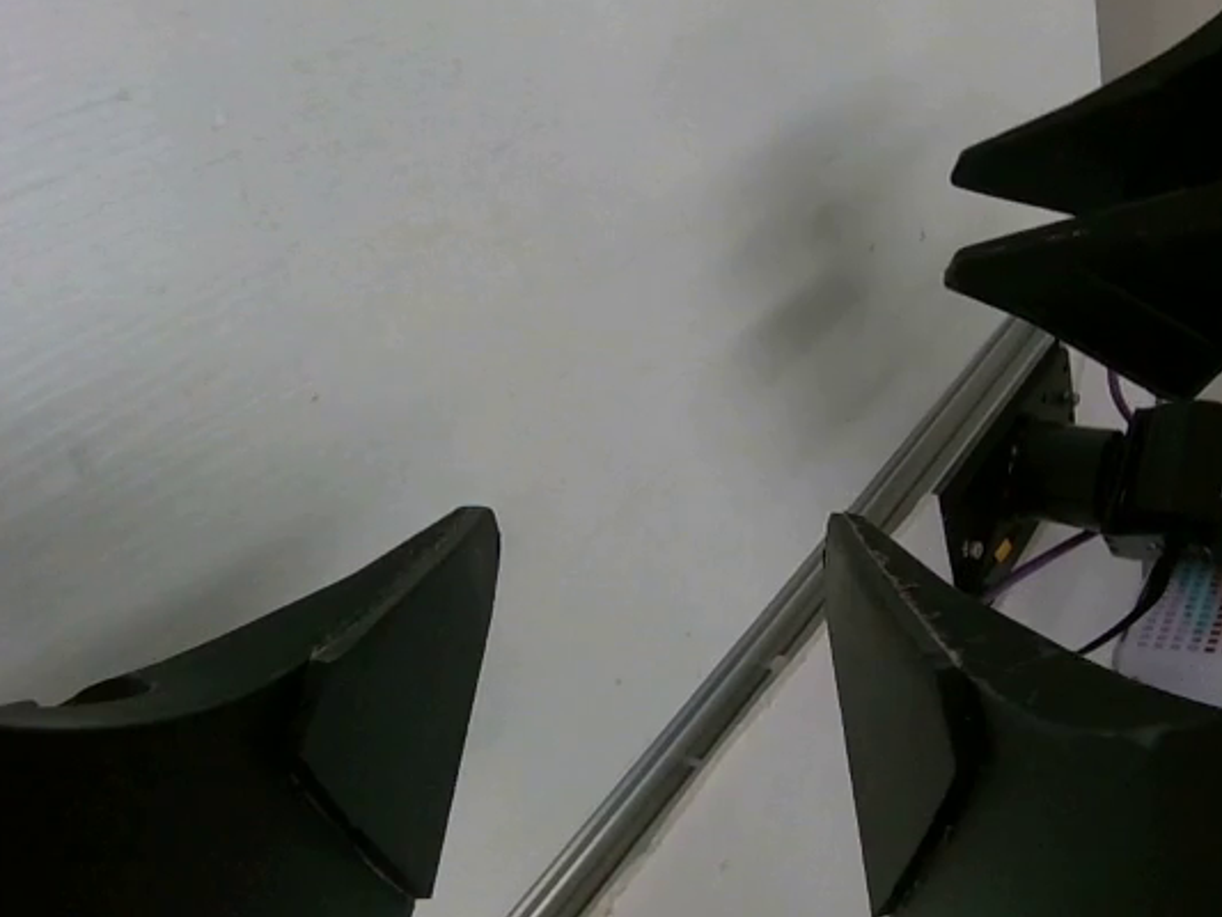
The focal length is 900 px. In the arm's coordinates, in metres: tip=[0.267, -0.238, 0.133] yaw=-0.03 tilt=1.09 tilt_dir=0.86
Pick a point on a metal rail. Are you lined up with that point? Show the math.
Metal rail: at (560, 892)
Going straight down, the gripper lands at: (304, 457)
Gap right in the picture ~ 0.086 m
Gap up in the picture ~ -0.166 m
Picture right, in the arm's axes = (cos(yaw), sin(yaw)) = (cos(-0.03), sin(-0.03)) = (1.000, -0.030)
Picture up, in the arm's axes = (-sin(yaw), cos(yaw)) = (0.030, 1.000)
Move = gap right * picture right + gap up * picture up = 0.086 * (1.000, -0.030) + (-0.166) * (0.030, 1.000) = (0.081, -0.169) m
Goal = tip + move = (0.267, -0.238) + (0.081, -0.169) = (0.348, -0.407) m
Length of the move = sqrt(0.081**2 + (-0.169)**2) = 0.187 m
Lined up (within 0.02 m)? 0.187 >= 0.02, so no
